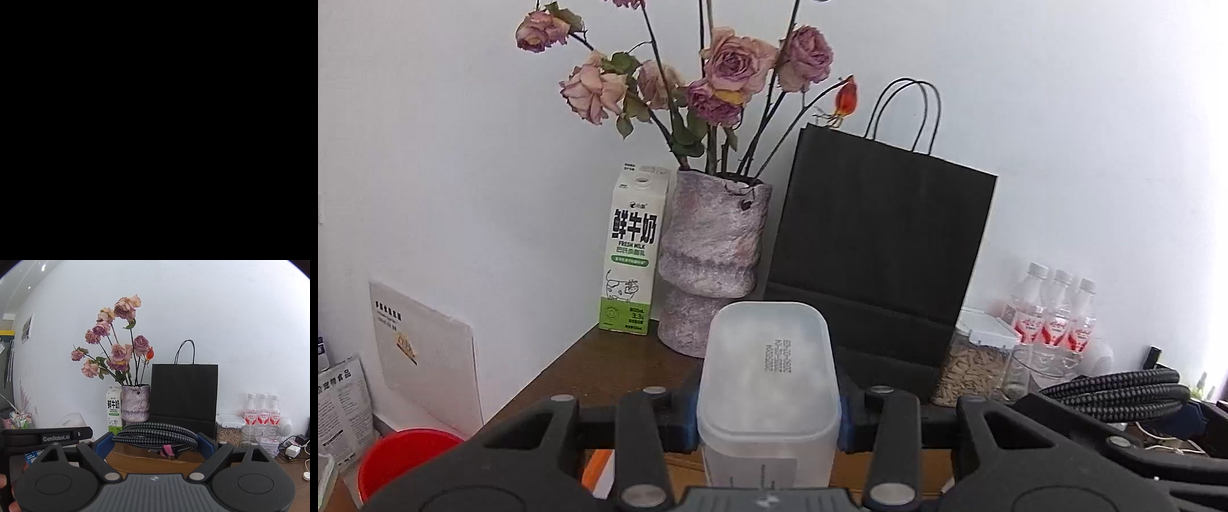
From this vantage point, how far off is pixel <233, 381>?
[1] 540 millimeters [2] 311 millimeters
1
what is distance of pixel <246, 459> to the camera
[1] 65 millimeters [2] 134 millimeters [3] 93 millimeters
1
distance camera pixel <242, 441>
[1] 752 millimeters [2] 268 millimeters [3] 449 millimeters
3
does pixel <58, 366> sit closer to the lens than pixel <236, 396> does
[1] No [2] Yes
1
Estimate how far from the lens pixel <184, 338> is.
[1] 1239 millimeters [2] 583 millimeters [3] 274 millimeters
2
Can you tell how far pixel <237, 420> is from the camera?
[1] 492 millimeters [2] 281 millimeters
1
